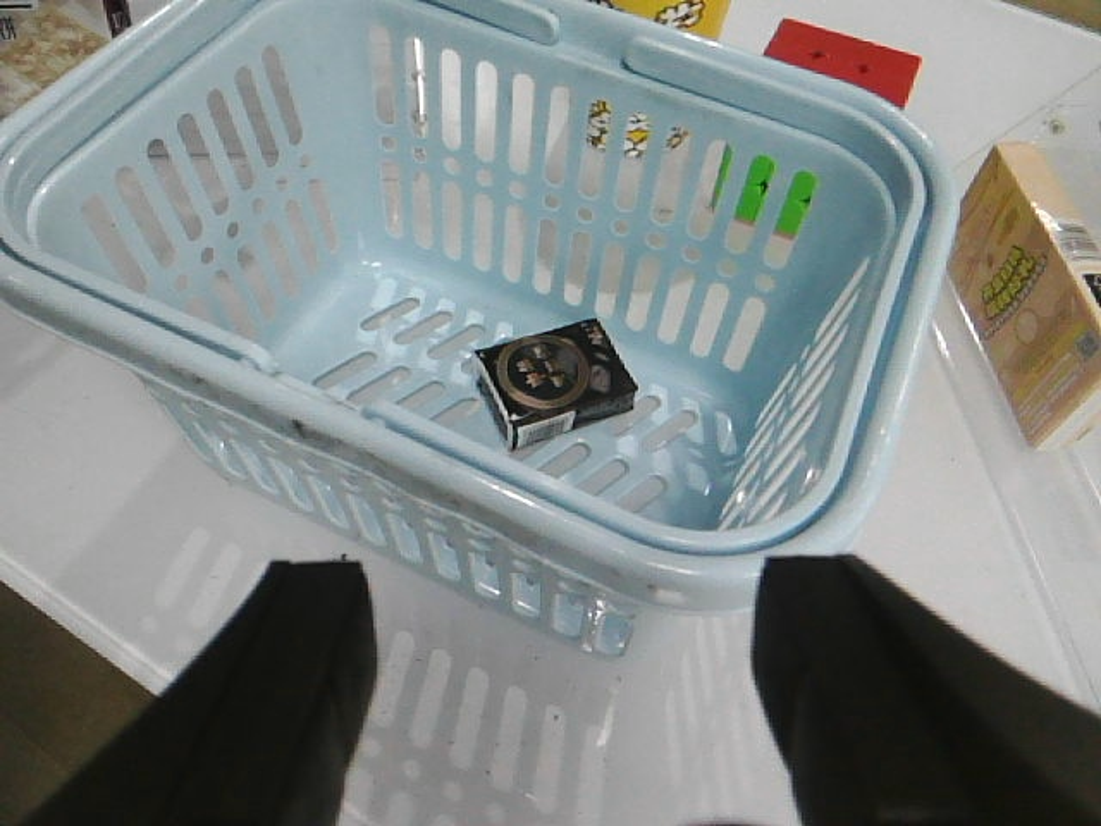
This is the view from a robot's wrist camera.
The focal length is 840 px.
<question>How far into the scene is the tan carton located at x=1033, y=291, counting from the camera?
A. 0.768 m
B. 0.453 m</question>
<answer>B.</answer>
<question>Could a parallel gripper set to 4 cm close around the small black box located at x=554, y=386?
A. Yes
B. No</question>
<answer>B.</answer>
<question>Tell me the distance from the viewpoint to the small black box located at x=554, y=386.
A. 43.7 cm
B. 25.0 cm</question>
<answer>A.</answer>
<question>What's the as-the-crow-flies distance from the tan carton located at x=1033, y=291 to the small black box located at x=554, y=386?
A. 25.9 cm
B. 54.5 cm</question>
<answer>A.</answer>
